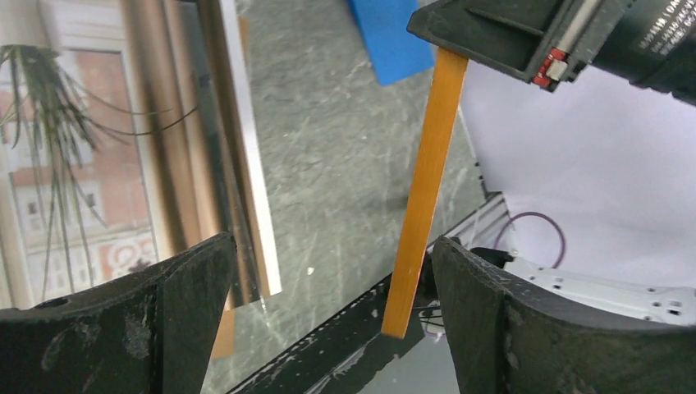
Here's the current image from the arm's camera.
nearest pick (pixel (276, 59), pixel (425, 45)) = pixel (276, 59)
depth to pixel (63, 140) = 325 mm
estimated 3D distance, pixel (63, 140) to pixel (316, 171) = 277 mm
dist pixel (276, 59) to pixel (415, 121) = 269 mm
